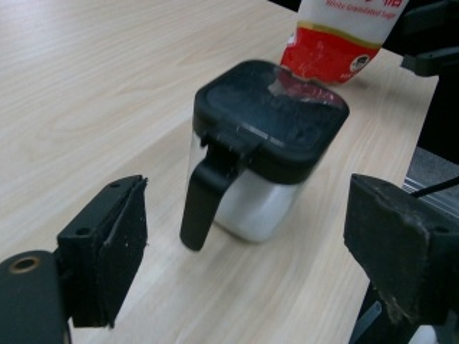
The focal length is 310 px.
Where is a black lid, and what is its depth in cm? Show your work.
Pixel: (280, 111)
Edges: (213, 80), (323, 150)
Apparent size = sqrt((323 - 213)**2 + (150 - 80)**2) = 130 px
Real size ~ 7.1 cm
Depth = focal length * real size / apparent size = 310 * 7.1 / 130 = 16.9 cm
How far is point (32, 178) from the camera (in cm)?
21.5
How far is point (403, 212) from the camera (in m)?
0.074
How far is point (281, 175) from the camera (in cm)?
15.6
